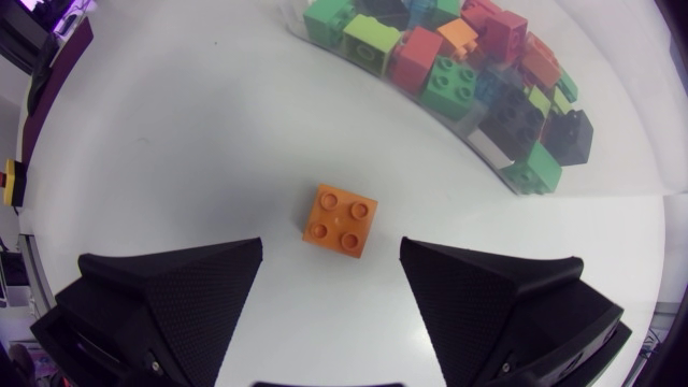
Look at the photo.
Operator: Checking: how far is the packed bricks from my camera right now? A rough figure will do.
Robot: 3 inches
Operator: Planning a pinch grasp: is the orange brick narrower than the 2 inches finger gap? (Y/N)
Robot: Y
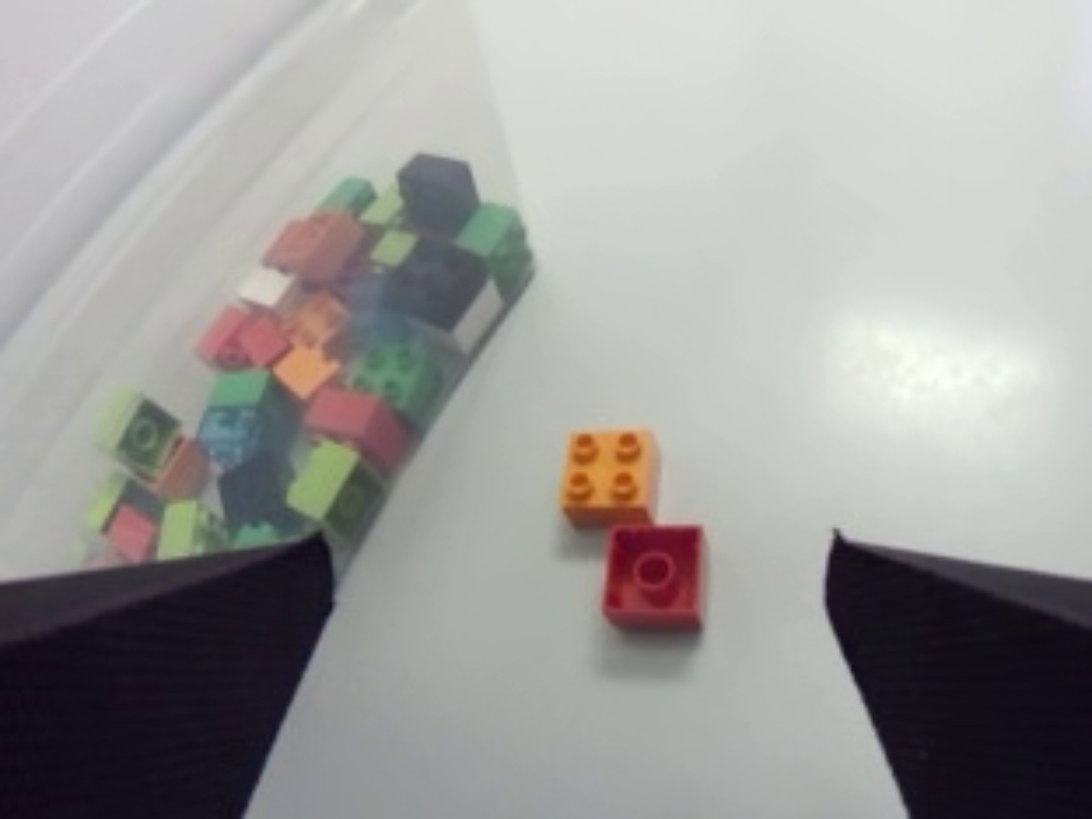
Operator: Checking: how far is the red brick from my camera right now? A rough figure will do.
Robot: 10 inches
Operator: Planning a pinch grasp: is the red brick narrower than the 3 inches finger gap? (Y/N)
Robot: Y
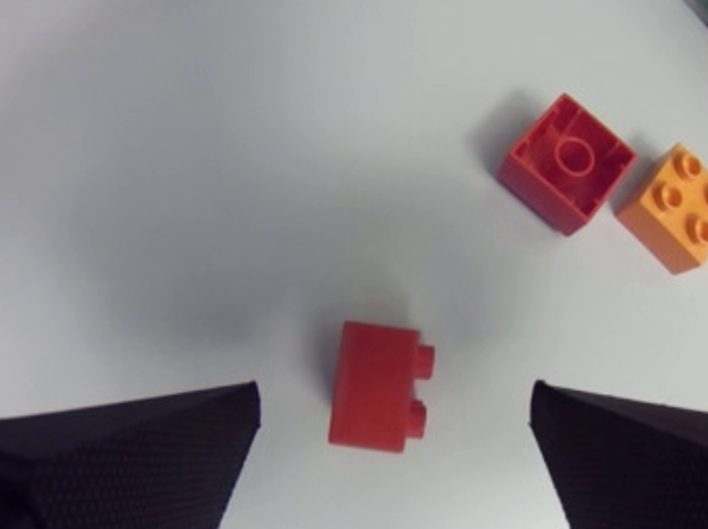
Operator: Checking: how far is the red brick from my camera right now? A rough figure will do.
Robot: 5 inches
